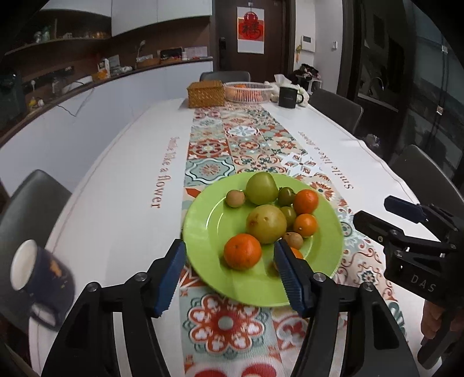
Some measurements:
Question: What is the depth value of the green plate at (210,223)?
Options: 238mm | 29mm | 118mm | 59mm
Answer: 238mm

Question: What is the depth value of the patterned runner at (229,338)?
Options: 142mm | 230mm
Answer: 142mm

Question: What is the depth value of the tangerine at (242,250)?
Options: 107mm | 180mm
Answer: 180mm

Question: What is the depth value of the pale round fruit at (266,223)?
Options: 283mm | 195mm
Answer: 195mm

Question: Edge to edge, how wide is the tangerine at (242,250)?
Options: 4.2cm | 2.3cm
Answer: 4.2cm

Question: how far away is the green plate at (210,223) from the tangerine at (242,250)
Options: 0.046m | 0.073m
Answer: 0.073m

